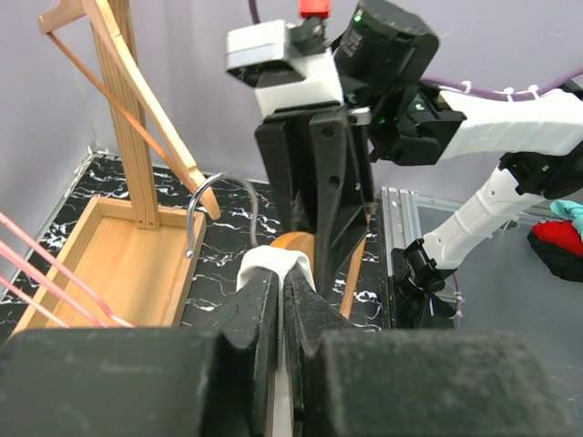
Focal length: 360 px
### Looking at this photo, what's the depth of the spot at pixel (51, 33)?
49.0 centimetres

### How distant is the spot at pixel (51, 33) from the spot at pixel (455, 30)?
63.4 centimetres

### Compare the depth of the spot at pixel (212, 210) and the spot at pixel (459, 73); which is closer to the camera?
the spot at pixel (212, 210)

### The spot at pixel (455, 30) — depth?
61.1 centimetres

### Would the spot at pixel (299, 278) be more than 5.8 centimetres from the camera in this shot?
yes

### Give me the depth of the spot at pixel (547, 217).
86.9 centimetres

